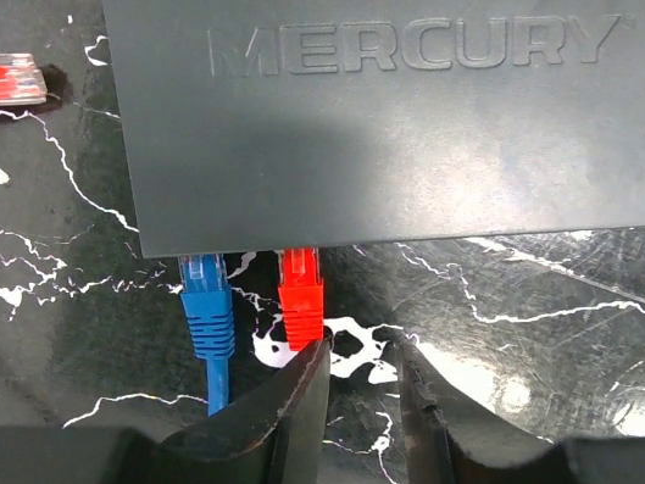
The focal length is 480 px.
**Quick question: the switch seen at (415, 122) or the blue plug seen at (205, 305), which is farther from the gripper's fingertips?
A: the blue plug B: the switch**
B

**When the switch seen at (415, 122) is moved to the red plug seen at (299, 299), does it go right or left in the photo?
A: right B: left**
B

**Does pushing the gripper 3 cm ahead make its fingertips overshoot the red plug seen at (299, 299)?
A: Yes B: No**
A

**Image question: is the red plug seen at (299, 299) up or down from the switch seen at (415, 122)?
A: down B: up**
A

